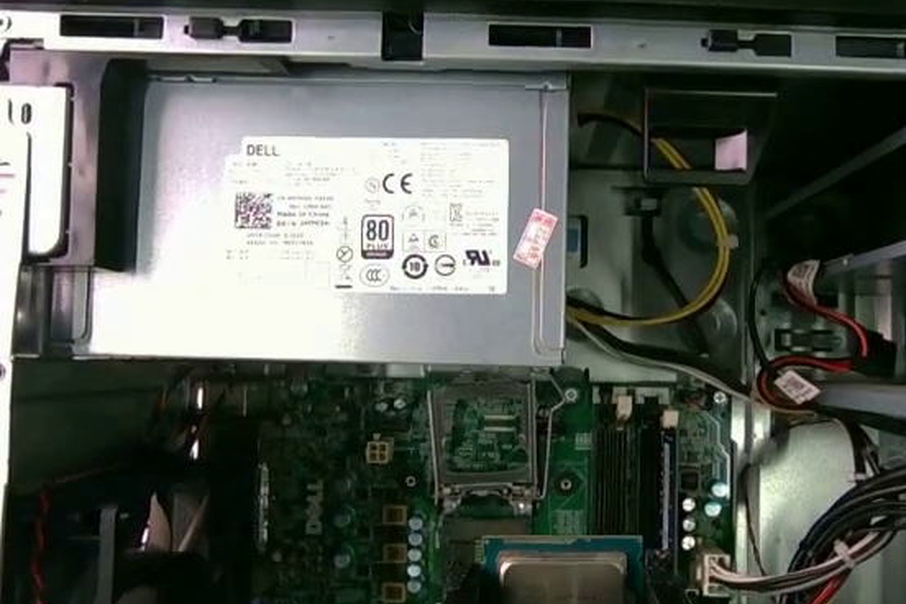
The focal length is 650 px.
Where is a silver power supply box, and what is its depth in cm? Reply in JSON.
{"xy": [358, 217], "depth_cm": 17.7}
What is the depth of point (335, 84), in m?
0.177
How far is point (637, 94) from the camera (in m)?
0.183
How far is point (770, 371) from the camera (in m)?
0.256
